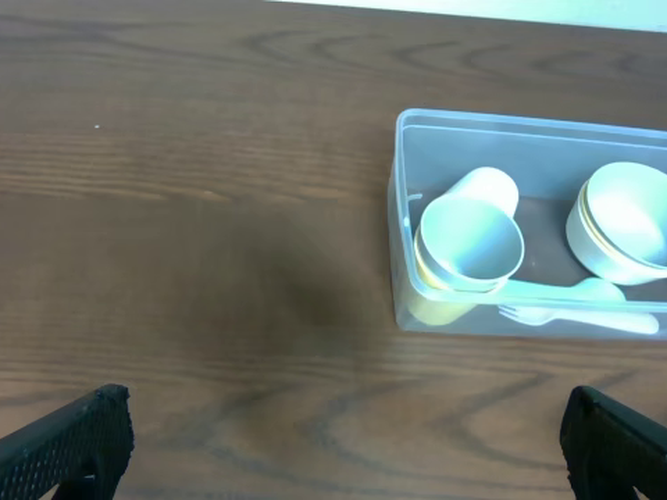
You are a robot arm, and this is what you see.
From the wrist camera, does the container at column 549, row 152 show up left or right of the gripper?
right
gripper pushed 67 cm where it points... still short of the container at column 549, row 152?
no
